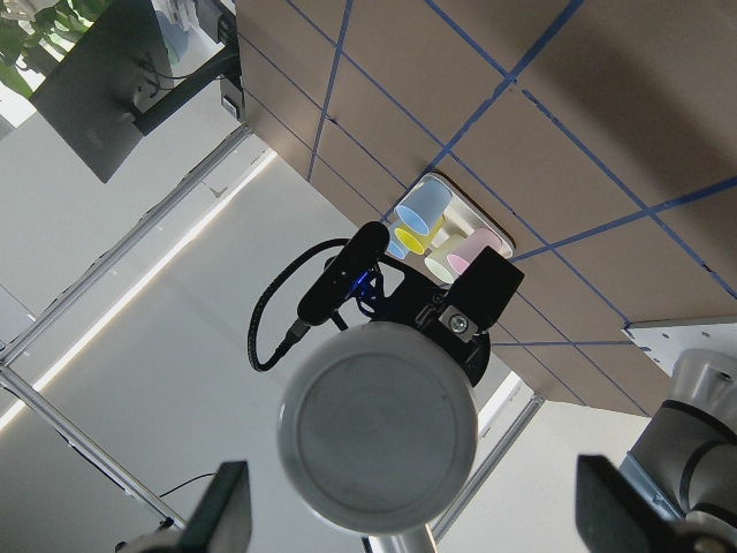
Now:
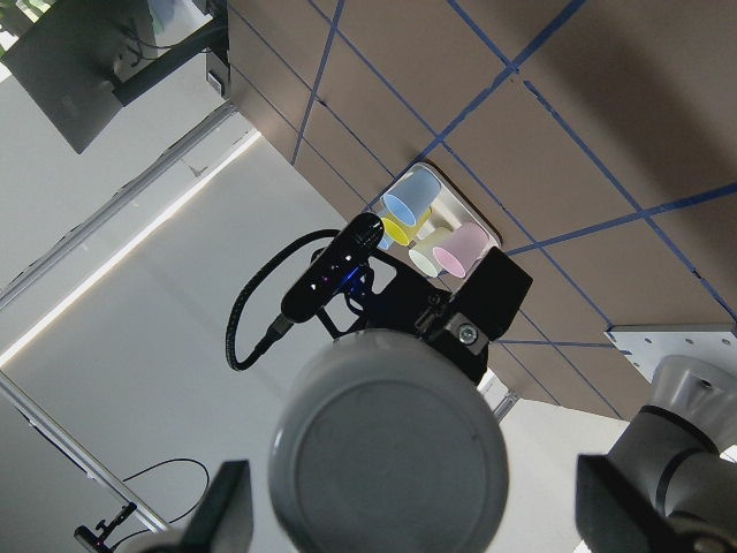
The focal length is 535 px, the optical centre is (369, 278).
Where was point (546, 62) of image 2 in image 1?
[542, 72]
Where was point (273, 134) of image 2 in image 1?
[288, 152]
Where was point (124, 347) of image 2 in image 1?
[155, 367]
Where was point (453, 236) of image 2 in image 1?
[466, 242]
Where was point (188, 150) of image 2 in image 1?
[207, 173]
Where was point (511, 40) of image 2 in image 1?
[507, 53]
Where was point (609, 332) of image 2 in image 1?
[627, 329]
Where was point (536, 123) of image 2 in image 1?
[537, 130]
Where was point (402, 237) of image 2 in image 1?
[417, 246]
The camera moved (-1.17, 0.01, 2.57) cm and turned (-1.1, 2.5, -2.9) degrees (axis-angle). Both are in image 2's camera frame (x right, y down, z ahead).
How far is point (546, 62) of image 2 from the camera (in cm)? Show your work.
Same point in image 1: (542, 72)
Lens distortion: small
Without the rotation = (542, 72) rotated by (1.1, -2.5, 2.9) degrees = (528, 71)
Disparity in x = 528 - 546 = -18 px
Pixels from centre = 528 - 369 = 159 px
Depth = (focal length × move right - pixels from centre × move ahead) / disparity = (535 × (-1.17) - 159 × 2.57) / (-18) = (-625.95 - 408.63) / (-18) = -1034.58 / (-18) = 57.5 cm
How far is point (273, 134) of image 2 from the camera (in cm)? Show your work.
Same point in image 1: (288, 152)
Lens distortion: small
Without the rotation = (288, 152) rotated by (1.1, -2.5, 2.9) degrees = (270, 136)
Disparity in x = 270 - 273 = -3 px, too small to triangulate
Depth ≈ 143.7 cm
